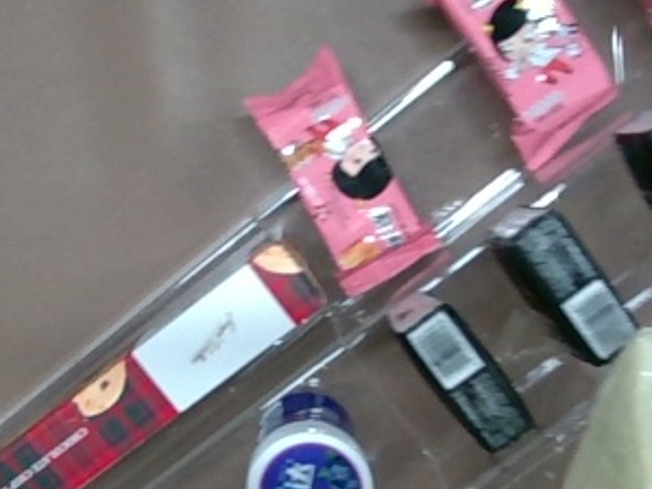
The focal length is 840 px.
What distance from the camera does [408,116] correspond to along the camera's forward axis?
52.0 cm

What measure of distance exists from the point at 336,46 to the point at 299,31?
0.02 metres

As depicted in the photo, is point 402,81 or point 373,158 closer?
point 373,158

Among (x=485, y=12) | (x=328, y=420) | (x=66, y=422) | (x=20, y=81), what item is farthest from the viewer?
(x=20, y=81)

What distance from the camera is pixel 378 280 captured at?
1.517ft

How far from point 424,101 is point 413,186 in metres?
0.05

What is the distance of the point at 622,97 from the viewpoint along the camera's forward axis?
521 mm

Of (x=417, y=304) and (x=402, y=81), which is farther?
(x=402, y=81)

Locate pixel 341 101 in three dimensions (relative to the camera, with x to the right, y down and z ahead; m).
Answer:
(0.007, -0.073, 0.454)

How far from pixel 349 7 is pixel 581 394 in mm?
268

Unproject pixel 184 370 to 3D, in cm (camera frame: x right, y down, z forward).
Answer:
(-7.1, 6.3, 41.3)

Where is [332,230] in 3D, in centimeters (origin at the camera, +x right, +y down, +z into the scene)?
(0.3, -0.6, 45.7)

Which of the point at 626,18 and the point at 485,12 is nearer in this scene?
the point at 485,12

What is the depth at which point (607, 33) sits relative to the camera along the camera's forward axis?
519 millimetres

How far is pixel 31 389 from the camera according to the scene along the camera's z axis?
0.52 m

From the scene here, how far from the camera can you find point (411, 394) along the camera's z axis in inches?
20.27

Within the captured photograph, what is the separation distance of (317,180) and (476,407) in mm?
148

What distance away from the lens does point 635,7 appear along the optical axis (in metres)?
0.52

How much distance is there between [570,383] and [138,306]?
26.9cm

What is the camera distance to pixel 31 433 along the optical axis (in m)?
0.41

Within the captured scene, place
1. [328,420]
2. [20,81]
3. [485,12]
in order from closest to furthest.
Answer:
[328,420], [485,12], [20,81]

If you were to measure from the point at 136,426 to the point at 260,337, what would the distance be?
7.9 cm

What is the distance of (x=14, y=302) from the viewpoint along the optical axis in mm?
521
